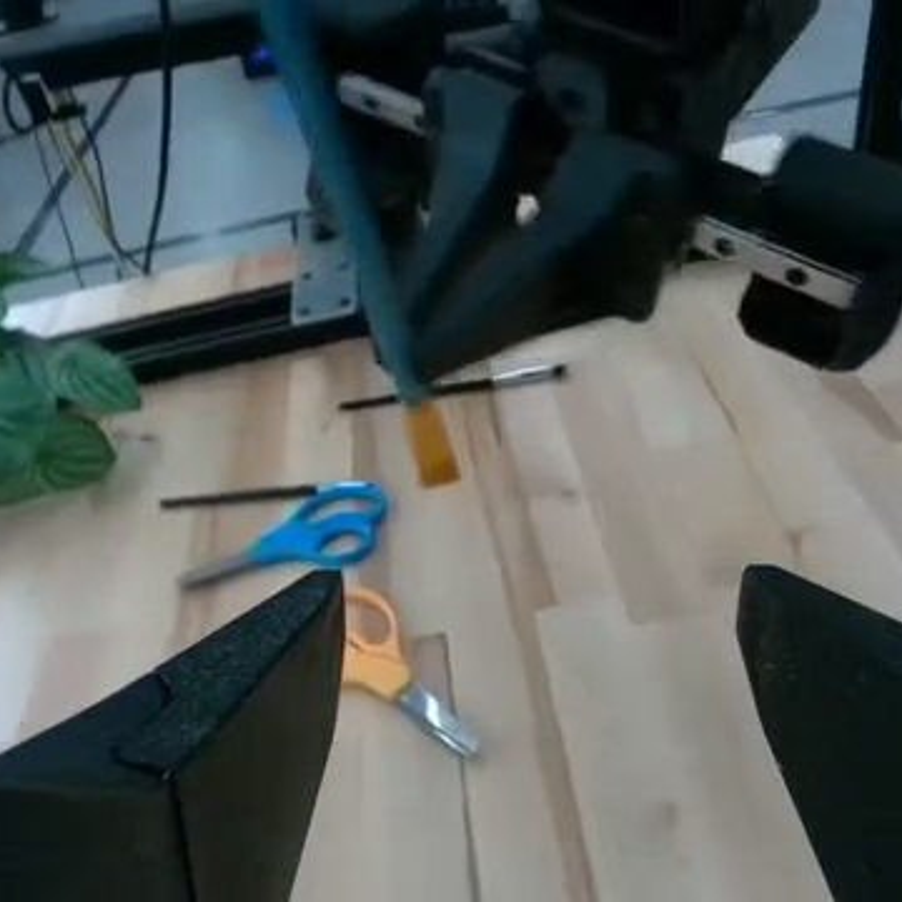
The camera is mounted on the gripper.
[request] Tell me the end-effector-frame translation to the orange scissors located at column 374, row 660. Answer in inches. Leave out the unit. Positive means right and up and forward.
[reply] -2.2, -6.5, 9.1
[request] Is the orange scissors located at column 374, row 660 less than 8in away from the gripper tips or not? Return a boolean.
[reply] false
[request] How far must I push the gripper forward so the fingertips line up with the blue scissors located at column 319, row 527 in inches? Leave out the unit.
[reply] 12.7
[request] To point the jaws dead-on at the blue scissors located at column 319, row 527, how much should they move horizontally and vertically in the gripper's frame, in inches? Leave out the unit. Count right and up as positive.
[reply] -3.8, -5.4
